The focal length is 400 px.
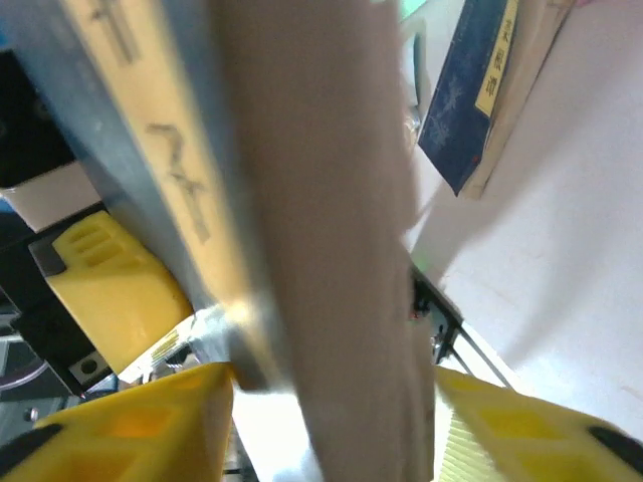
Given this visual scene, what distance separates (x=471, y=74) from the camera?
381 mm

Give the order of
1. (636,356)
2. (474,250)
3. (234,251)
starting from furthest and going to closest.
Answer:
(474,250) → (636,356) → (234,251)

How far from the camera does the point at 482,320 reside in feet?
1.266

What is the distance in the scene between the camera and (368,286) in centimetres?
6.8

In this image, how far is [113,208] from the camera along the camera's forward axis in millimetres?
124

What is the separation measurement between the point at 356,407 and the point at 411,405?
0.58 inches

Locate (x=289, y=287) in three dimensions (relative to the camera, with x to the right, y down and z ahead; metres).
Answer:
(-0.005, 0.008, 0.064)

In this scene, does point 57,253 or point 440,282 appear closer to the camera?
point 57,253

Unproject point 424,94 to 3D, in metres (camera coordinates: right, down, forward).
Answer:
(0.129, -0.180, 0.483)

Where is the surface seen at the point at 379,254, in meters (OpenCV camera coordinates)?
(0.010, 0.002, 0.067)

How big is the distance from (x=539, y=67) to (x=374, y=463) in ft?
1.115

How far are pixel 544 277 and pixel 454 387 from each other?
0.928 feet

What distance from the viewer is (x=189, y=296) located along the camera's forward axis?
0.101 metres

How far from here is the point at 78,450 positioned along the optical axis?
0.059m

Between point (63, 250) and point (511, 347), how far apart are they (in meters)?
0.351

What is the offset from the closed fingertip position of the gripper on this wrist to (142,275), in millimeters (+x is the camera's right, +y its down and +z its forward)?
(-47, -25, 7)

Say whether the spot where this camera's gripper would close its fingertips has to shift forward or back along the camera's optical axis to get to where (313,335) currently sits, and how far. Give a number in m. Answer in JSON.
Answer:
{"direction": "back", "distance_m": 0.026}

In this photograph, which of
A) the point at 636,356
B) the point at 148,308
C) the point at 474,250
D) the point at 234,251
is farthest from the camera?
the point at 474,250

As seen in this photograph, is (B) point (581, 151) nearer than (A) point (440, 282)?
Yes

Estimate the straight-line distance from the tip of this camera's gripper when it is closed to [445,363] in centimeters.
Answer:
39.4

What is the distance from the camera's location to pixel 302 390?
73 mm

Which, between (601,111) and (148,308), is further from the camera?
(601,111)

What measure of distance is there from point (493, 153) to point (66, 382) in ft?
1.175

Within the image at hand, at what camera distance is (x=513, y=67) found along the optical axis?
32.3 centimetres

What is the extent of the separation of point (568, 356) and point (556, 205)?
115mm

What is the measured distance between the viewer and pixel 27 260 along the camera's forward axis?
0.144 meters

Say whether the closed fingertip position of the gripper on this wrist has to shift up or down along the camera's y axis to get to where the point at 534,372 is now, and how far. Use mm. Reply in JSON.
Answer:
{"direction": "down", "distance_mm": 75}
